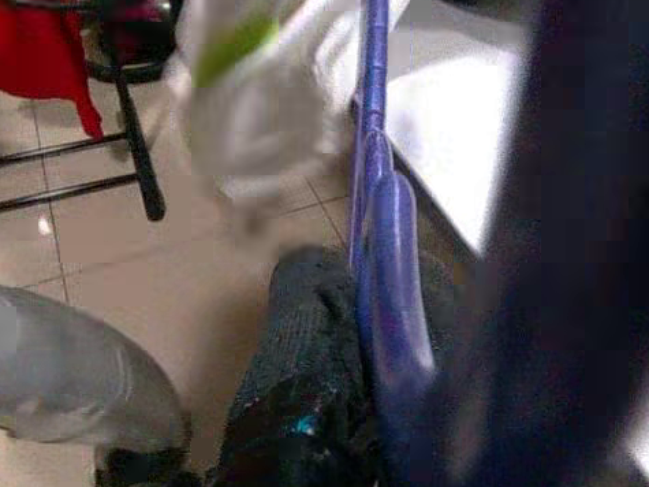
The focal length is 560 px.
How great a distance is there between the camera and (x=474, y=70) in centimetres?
34.2

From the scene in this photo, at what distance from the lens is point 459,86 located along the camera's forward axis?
329mm

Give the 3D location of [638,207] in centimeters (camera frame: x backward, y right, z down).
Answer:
(-5.2, 2.9, -0.3)

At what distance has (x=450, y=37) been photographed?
365 mm

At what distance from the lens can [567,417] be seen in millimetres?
62

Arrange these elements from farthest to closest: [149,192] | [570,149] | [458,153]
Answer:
[149,192] > [458,153] > [570,149]

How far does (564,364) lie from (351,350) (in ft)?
0.080

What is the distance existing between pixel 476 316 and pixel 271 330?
26 millimetres

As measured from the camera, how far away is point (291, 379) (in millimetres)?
63

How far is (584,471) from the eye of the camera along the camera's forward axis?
64mm

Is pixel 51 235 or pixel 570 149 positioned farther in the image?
pixel 51 235

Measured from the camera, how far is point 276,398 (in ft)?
0.201

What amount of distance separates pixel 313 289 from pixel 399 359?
15 mm

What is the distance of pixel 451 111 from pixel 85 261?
3.203 ft

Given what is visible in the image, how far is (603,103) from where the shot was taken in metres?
0.052

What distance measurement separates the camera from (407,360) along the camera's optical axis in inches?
2.79

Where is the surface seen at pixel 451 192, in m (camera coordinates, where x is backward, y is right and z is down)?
(-0.275, 0.062, -0.025)

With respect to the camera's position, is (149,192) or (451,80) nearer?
(451,80)

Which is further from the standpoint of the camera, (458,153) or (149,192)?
(149,192)

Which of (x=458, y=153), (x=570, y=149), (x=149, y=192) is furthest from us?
(x=149, y=192)

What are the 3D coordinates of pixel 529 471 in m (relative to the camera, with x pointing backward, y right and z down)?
(-0.064, 0.023, 0.026)
